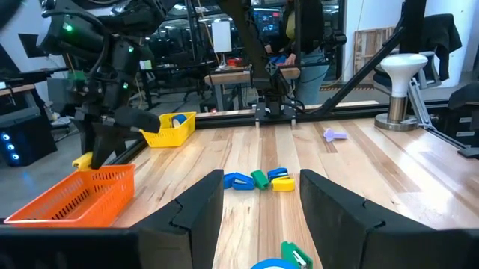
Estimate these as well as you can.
Question: How far must the fingertips go to be at the staplers @ x=257, y=180 in centimetres? Number only.
Answer: 31.8

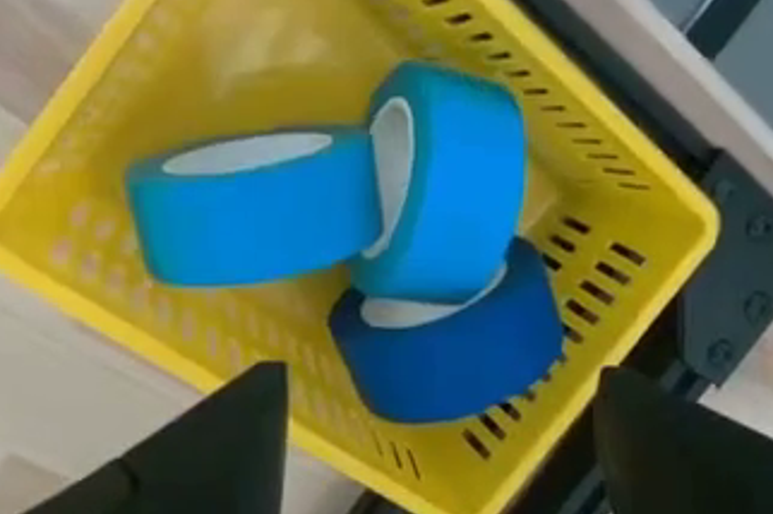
Question: How far must the fingertips go to be at the yellow bin @ x=70, y=200 in centimetres? Number only.
Answer: 12.9

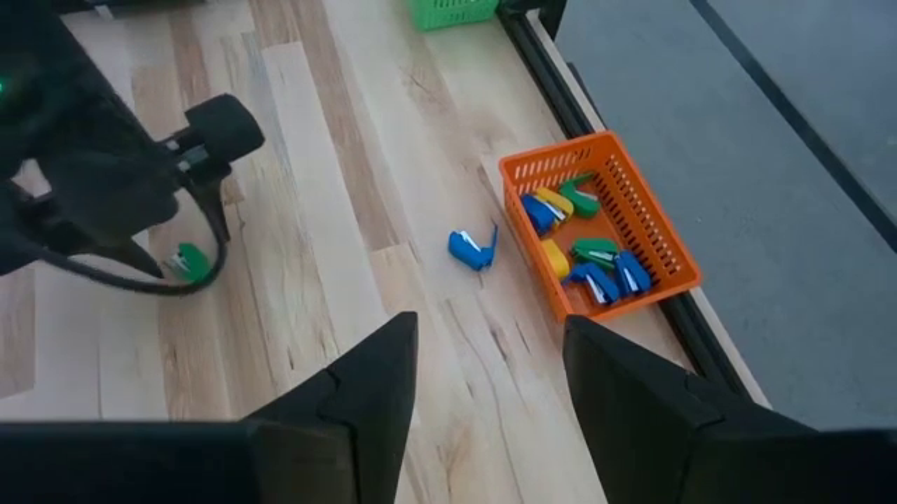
Question: How far must the fingertips go to be at the small blue stapler remover @ x=474, y=251 in centimetres? Number only.
Answer: 28.0

